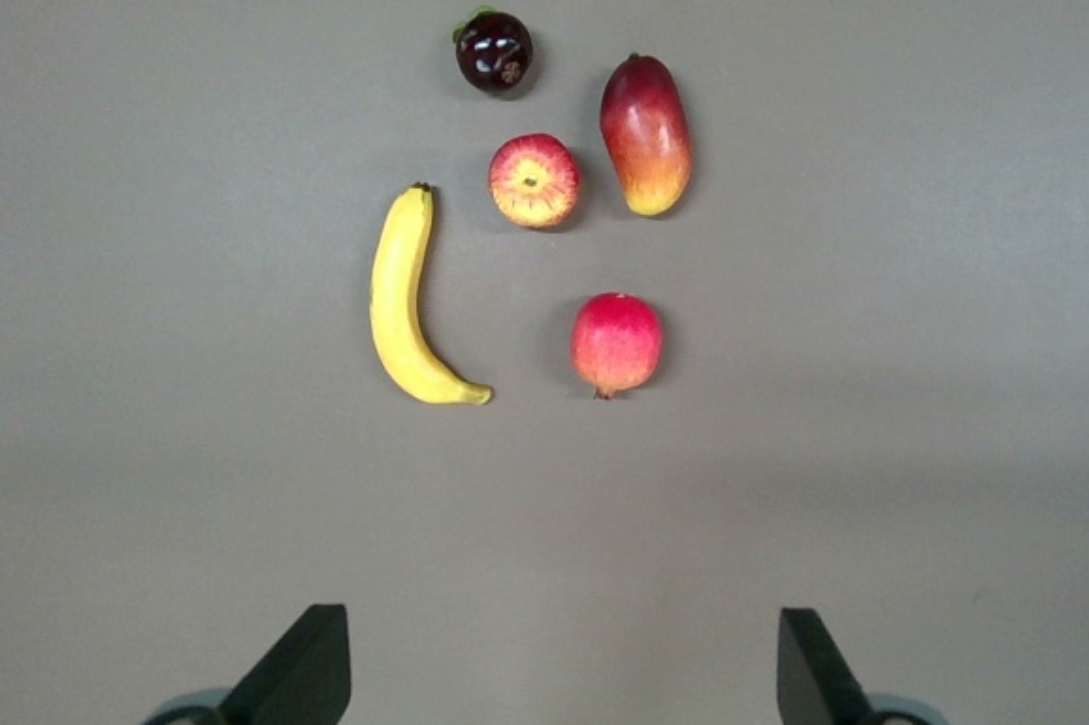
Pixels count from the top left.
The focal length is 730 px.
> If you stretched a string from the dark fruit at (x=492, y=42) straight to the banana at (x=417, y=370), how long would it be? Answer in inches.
~10.5 inches
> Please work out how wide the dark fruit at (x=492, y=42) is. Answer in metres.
Around 0.058 metres, I'd say.
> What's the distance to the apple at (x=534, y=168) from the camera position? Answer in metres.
Roughly 0.559 metres from the viewpoint.
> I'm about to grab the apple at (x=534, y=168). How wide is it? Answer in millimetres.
Just about 70 millimetres.
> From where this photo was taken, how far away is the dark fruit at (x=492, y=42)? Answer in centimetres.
I'd estimate 55.9 centimetres.
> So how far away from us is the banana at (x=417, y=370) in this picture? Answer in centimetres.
It's roughly 61.3 centimetres from the lens.
